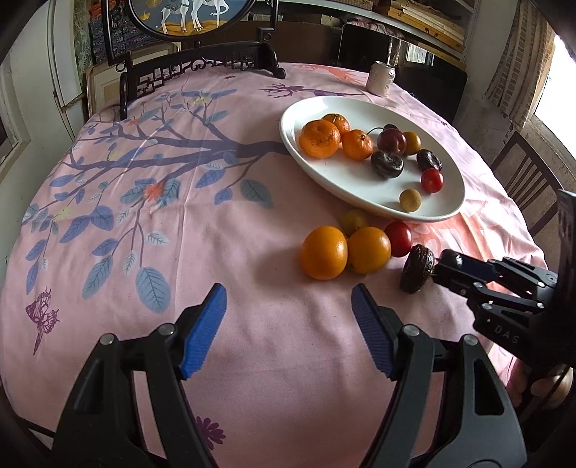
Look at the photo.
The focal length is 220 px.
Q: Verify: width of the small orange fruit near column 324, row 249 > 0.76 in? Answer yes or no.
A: yes
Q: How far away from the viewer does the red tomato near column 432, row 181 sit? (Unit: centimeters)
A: I'd estimate 21.7 cm.
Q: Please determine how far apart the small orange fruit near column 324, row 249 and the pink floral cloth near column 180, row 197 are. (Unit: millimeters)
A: Around 144 mm, point to point.
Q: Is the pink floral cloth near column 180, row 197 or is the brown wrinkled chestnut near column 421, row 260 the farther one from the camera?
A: That's the pink floral cloth.
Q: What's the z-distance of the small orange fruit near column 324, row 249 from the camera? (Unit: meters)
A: I'd estimate 0.146 m.
